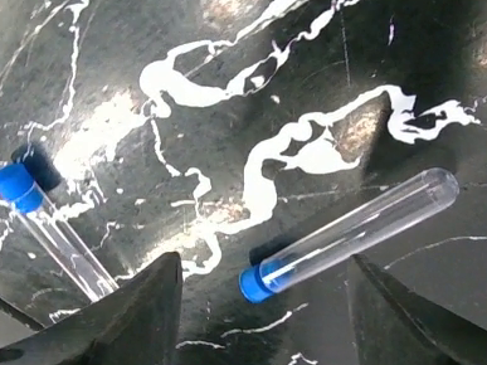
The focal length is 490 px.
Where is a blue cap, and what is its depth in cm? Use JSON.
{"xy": [14, 183], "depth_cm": 17.9}
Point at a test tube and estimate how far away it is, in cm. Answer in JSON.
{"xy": [428, 193], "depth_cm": 15.0}
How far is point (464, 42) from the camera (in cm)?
11.9
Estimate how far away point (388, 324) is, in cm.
9.6
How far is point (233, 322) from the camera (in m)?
0.224
